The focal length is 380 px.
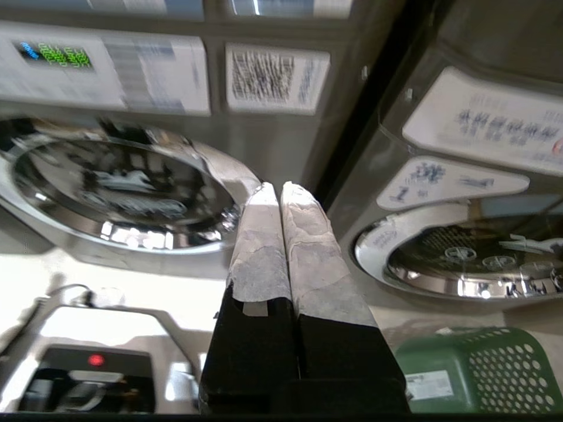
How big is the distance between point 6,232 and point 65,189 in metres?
0.466

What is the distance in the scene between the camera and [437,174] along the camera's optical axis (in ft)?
1.663

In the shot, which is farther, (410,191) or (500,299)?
(500,299)

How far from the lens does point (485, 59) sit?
0.341 metres

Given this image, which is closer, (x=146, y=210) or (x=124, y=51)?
(x=124, y=51)

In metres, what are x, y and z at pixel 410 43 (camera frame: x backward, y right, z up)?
(-0.387, 0.126, 0.165)

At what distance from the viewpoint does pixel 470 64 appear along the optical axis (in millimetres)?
350

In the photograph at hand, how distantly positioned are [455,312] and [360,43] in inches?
43.56

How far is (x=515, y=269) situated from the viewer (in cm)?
81.1

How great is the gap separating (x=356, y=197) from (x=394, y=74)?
234 mm

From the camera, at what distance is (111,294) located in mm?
1170

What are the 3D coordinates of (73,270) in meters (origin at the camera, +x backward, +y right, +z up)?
(-1.180, -0.674, -0.192)

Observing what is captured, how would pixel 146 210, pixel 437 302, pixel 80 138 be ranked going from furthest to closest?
pixel 437 302
pixel 146 210
pixel 80 138

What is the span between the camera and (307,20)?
324mm

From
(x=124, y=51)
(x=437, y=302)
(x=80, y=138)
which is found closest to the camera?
(x=124, y=51)

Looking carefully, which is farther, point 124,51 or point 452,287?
point 452,287

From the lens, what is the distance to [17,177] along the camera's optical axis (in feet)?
2.056

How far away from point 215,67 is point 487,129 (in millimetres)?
287

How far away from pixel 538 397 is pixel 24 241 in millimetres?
1435

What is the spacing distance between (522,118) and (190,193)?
1.607 feet

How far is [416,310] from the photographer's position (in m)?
1.258

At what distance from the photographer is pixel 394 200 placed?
582mm

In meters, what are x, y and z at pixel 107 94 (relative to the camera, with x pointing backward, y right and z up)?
(-0.406, -0.193, 0.129)
